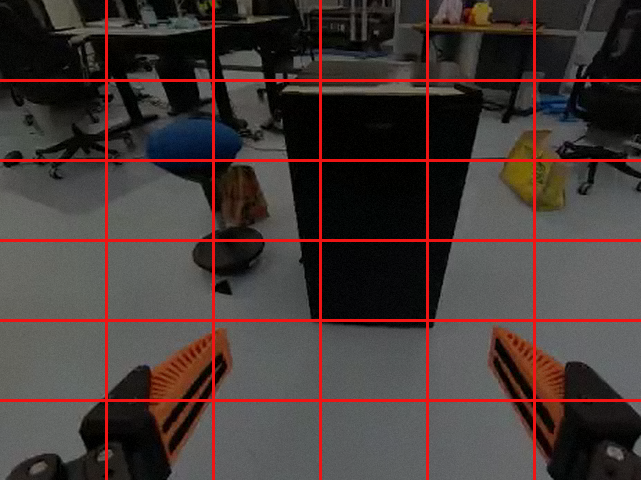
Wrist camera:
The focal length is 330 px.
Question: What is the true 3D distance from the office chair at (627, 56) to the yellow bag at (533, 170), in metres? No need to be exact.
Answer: approx. 0.7 metres

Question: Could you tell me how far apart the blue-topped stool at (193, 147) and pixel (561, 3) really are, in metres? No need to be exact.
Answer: approx. 3.3 metres

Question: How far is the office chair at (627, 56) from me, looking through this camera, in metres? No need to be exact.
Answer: approx. 1.5 metres

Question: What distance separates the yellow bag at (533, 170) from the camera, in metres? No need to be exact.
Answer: approx. 1.7 metres

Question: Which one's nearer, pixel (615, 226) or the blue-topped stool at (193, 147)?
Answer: the blue-topped stool at (193, 147)

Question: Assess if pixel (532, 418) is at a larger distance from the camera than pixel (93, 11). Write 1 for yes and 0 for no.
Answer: 0

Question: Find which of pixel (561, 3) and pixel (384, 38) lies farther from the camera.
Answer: pixel (384, 38)

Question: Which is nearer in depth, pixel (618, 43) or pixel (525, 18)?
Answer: pixel (618, 43)

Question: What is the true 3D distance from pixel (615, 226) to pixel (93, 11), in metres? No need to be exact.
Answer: approx. 5.4 metres

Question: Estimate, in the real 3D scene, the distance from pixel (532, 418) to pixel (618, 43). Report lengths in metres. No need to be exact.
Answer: approx. 2.4 metres

